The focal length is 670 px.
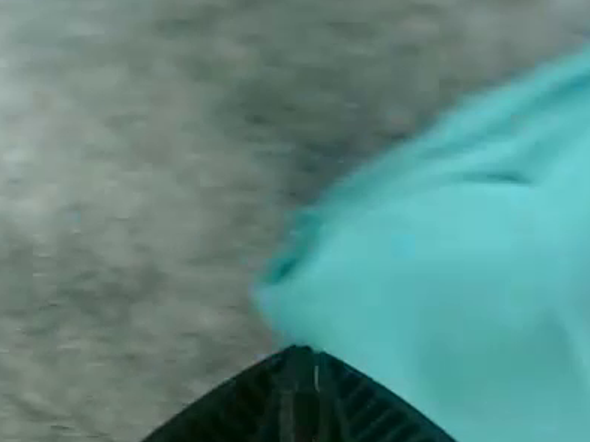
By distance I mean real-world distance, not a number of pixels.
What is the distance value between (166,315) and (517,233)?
0.272 feet

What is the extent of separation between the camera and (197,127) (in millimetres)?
140

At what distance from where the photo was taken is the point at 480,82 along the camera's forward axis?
13.0 cm

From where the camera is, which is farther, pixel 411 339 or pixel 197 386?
pixel 197 386

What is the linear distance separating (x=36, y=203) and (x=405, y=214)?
0.078m

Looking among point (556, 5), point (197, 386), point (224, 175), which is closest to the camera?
point (556, 5)

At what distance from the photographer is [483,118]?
5.14 inches

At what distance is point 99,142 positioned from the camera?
0.469ft

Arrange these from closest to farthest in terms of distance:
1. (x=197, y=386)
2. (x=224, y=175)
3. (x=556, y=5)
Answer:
(x=556, y=5), (x=224, y=175), (x=197, y=386)

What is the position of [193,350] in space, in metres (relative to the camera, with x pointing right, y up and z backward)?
(-0.025, -0.031, -0.165)

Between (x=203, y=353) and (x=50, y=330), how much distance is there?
1.43 inches

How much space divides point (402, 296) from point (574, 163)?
0.146 ft

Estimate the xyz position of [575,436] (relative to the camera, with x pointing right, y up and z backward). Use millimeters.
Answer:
(66, -51, -151)

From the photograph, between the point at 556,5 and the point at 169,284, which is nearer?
the point at 556,5

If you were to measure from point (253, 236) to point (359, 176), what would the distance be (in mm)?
28

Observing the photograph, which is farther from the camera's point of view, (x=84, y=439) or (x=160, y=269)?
(x=84, y=439)

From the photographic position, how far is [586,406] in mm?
148

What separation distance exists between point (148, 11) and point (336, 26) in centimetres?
3.5

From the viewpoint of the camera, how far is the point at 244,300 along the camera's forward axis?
0.158 meters

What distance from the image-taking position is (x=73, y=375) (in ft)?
0.562

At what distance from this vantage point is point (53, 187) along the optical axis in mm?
148

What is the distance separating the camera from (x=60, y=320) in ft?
0.538

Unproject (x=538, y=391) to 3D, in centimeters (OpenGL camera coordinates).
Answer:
(5.6, -3.9, -14.8)
